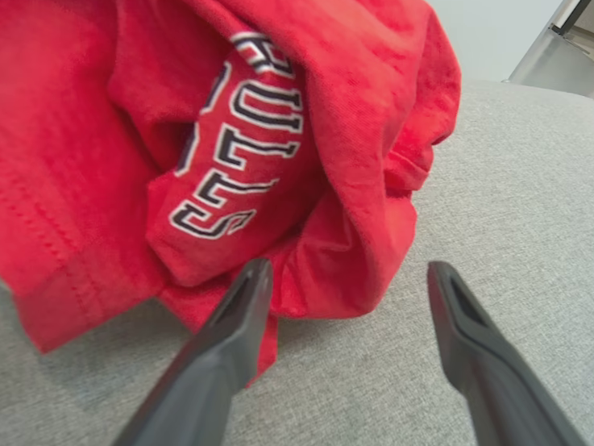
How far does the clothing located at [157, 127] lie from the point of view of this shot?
roughly 11.6 cm
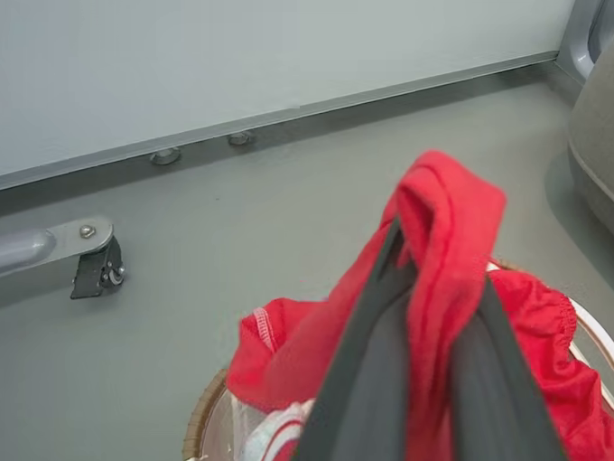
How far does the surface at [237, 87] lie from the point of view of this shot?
roughly 57.4 cm
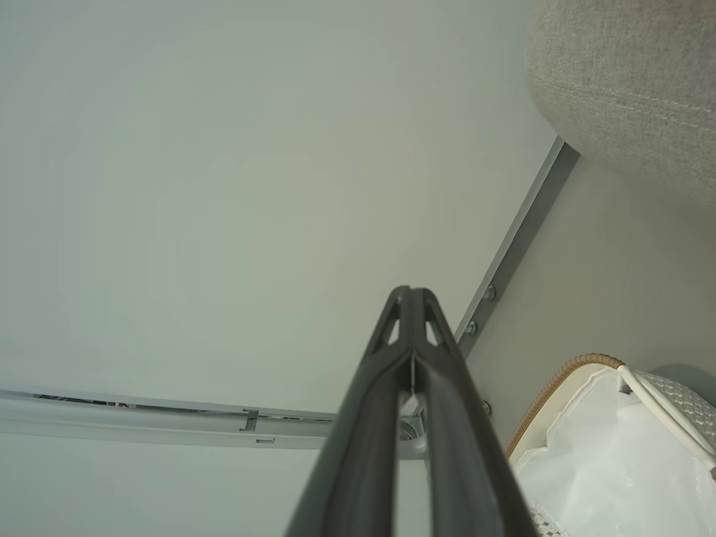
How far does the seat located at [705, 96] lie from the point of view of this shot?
roughly 14.4 cm
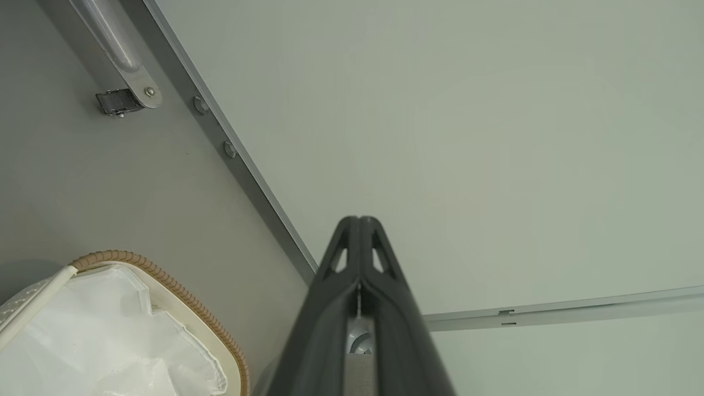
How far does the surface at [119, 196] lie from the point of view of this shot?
roughly 51.3 cm
